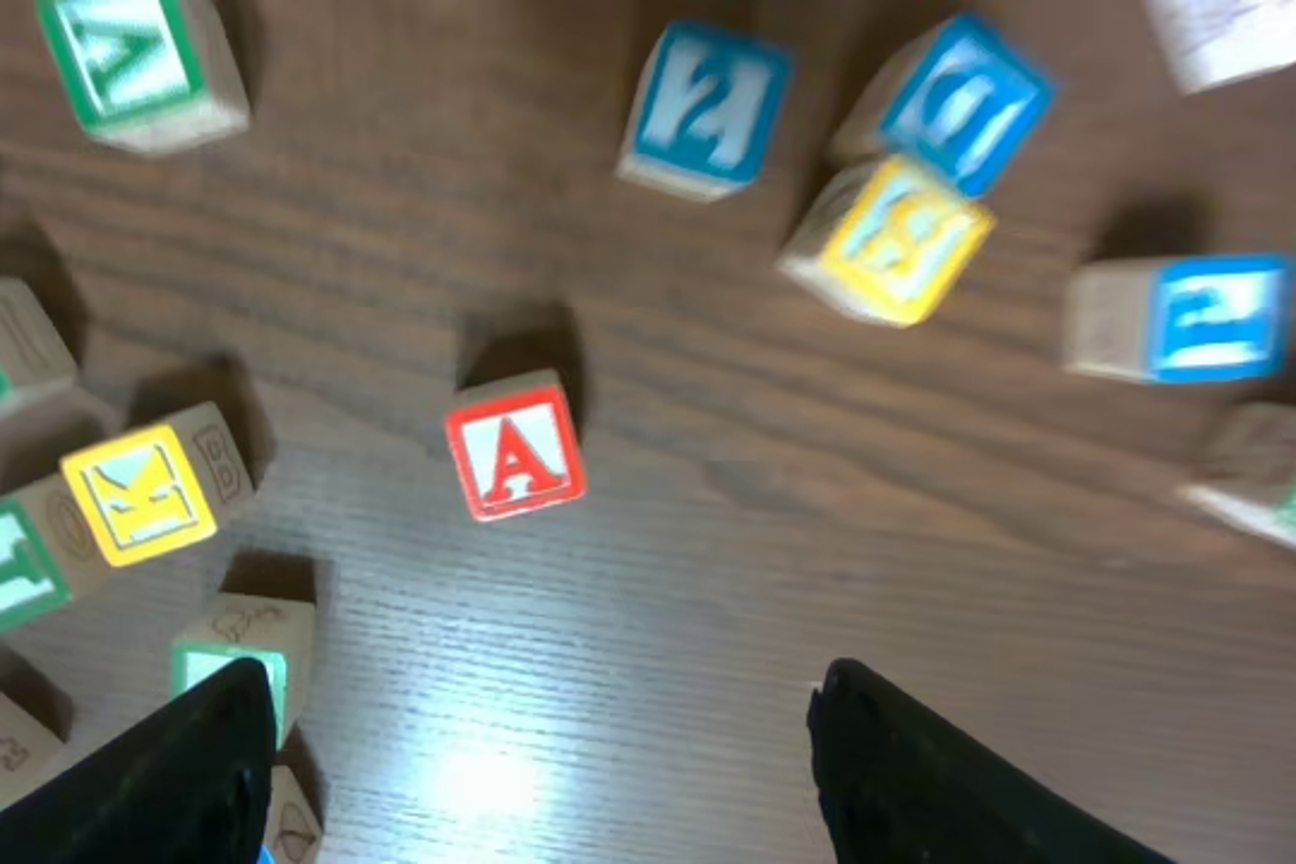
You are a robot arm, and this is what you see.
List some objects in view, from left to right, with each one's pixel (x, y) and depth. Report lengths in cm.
- yellow letter block: [147, 493], 19.1 cm
- green letter block: [152, 78], 17.1 cm
- green letter block: [279, 634], 21.1 cm
- red letter block: [512, 442], 19.0 cm
- blue letter block: [709, 104], 17.5 cm
- yellow letter block: [886, 241], 18.2 cm
- blue letter block: [958, 102], 17.6 cm
- blue letter block: [1213, 318], 18.8 cm

